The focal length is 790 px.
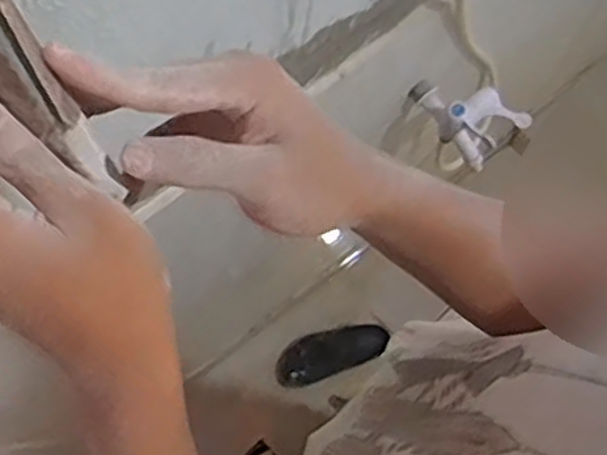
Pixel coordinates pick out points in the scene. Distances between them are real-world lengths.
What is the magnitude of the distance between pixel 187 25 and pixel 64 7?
5.31 inches

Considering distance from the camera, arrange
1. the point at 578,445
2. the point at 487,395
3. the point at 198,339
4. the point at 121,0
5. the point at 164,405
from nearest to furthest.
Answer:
1. the point at 578,445
2. the point at 164,405
3. the point at 487,395
4. the point at 121,0
5. the point at 198,339

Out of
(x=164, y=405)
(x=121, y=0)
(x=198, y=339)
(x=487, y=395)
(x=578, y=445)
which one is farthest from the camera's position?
(x=198, y=339)

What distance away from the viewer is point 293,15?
28.46 inches

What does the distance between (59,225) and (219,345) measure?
1595mm

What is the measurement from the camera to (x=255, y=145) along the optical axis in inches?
13.69

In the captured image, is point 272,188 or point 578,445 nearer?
point 578,445

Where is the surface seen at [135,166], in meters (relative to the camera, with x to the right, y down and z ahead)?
(-0.072, -0.026, 0.340)

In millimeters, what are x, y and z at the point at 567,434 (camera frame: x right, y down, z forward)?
(105, 82, 313)

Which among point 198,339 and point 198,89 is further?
point 198,339

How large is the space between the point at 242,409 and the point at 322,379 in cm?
20.7

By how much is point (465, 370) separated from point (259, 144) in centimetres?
16.9

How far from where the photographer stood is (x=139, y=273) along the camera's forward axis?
0.33 metres

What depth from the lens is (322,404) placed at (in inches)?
74.80

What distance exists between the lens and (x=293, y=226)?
1.160 feet

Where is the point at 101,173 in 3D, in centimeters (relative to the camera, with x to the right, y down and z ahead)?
(-8.8, -2.4, 34.5)

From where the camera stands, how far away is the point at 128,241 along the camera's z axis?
0.33 metres

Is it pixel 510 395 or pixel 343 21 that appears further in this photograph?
pixel 343 21

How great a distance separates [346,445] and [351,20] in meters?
0.49

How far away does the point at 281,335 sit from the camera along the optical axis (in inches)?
76.15

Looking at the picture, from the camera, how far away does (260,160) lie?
1.113 feet

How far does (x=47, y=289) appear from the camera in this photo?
314mm

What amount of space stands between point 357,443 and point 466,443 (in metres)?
0.11
